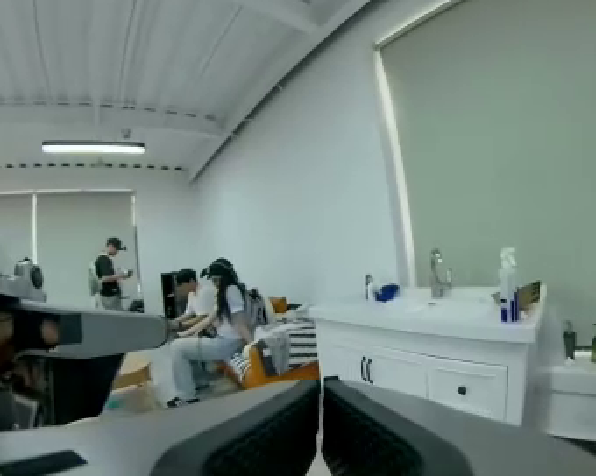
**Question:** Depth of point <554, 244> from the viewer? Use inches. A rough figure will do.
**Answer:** 36 in

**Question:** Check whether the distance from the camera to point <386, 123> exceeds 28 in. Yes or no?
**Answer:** Yes

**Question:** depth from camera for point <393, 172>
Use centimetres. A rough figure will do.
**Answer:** 157 cm

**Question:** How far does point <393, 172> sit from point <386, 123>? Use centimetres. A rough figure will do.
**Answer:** 35 cm

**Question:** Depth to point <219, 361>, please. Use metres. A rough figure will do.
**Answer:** 1.95 m

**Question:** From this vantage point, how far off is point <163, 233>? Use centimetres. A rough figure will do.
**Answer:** 437 cm

